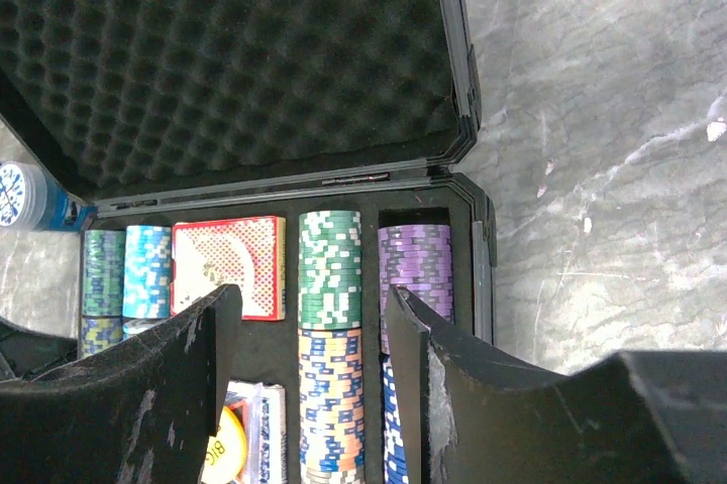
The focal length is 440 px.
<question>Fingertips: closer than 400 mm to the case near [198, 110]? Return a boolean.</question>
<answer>true</answer>
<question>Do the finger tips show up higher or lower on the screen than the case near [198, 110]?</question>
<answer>lower</answer>
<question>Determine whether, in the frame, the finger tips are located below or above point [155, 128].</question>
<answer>below</answer>
